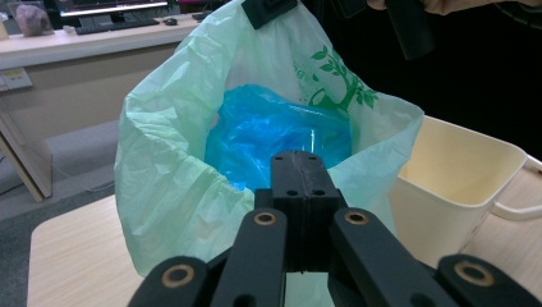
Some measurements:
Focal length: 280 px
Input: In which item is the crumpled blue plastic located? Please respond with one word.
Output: Bag
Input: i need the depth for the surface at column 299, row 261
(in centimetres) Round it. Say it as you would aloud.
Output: Eight centimetres.
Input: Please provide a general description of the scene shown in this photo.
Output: A black gripper reaches towards an open, translucent green plastic bag with a tree design, which contains crumpled blue plastic. A cream container stands to the right on a light wooden table. In the background there is another desk with a keyboard on it.
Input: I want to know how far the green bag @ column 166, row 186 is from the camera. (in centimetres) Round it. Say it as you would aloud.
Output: Fourteen centimetres.
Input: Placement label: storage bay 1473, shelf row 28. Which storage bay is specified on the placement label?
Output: Storage bay 1473
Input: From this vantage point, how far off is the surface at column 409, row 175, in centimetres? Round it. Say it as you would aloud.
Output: Forty-five centimetres.
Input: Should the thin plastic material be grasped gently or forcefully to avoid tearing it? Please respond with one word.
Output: Gently
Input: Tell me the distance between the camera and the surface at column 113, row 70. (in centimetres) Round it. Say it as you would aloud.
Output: One hundred forty-five centimetres.
